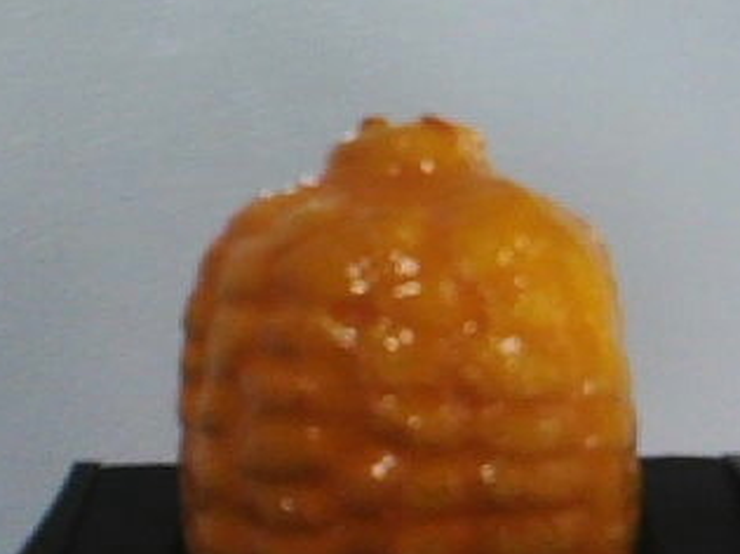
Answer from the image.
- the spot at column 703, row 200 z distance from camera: 219 millimetres
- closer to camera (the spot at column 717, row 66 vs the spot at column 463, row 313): the spot at column 463, row 313
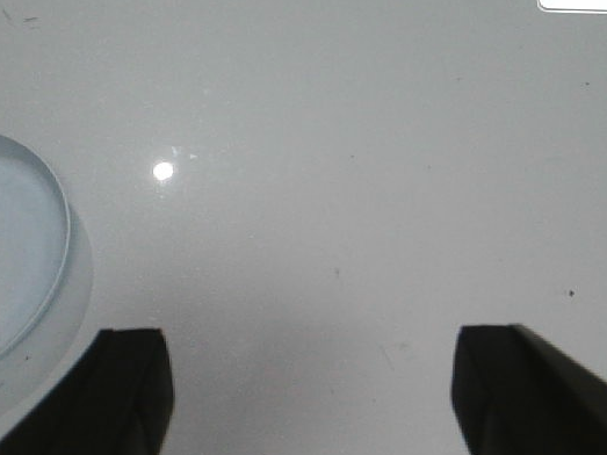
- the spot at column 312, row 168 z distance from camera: 408 millimetres
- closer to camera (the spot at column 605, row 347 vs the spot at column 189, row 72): the spot at column 605, row 347
